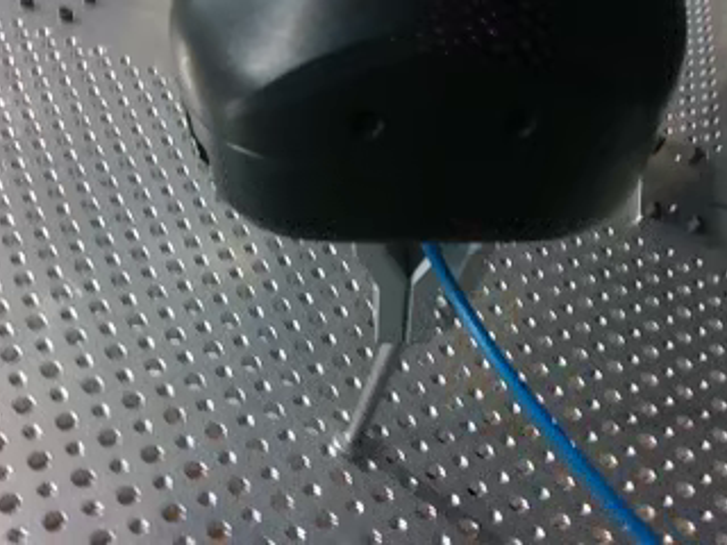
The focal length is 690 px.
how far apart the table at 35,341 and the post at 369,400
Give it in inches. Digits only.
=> 6.3
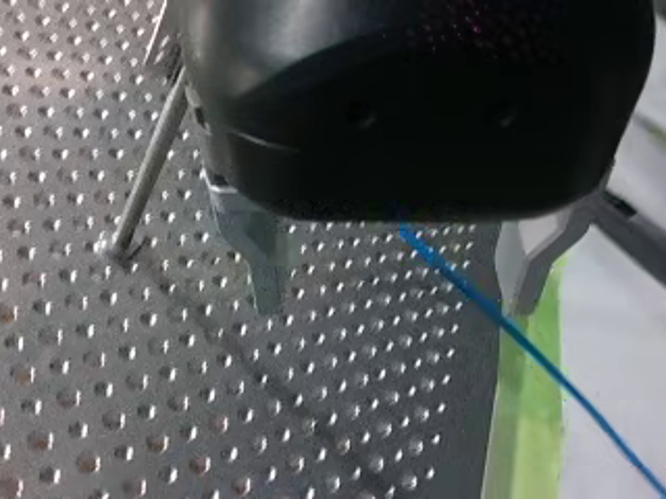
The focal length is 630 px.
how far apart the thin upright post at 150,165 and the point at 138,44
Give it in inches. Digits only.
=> 6.5
